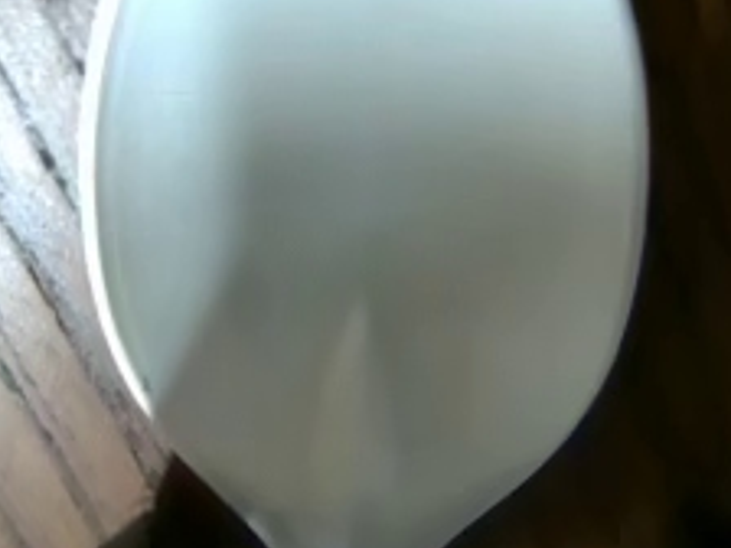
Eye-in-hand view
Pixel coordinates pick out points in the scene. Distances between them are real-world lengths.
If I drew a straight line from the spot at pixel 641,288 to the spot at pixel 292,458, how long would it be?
About 3 centimeters
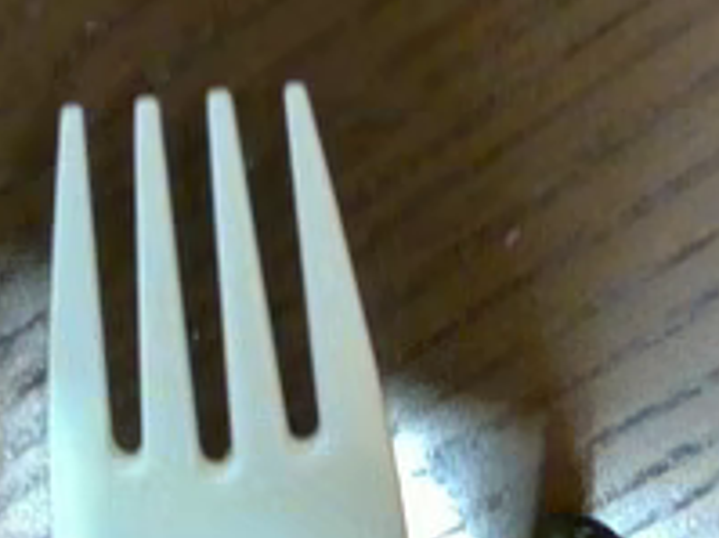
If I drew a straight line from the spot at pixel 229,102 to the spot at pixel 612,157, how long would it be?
About 3 centimeters
